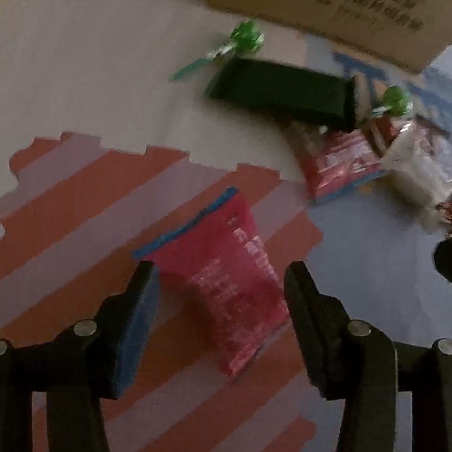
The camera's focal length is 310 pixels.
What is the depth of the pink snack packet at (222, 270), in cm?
14.2
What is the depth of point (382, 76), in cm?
25.3
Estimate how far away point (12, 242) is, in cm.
13.3
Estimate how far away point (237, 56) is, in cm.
19.8
